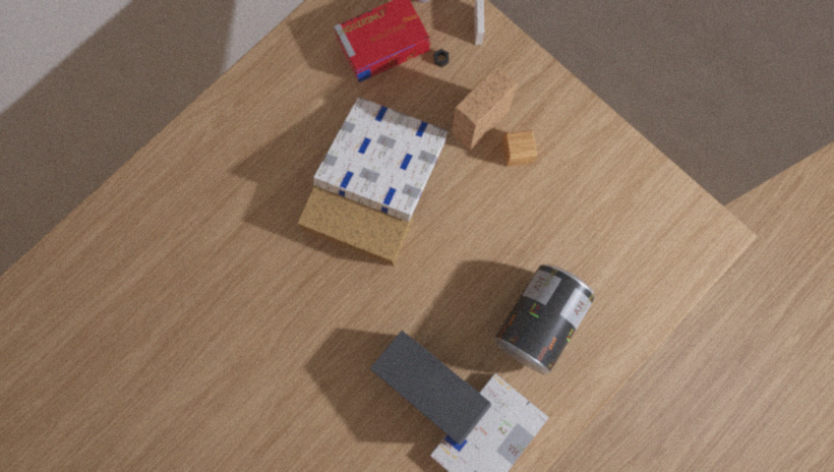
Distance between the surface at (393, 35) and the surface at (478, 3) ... 11.6 cm
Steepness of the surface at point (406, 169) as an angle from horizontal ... 19 degrees
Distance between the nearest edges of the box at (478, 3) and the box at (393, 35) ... 6.0 cm
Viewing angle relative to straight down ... 12 degrees
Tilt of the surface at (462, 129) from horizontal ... 90 degrees
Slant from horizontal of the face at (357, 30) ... 0 degrees
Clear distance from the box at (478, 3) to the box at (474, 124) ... 7.1 cm
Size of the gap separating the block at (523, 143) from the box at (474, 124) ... 2.2 cm
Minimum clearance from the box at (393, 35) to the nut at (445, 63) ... 0.9 cm
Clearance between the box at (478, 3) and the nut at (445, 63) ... 3.8 cm
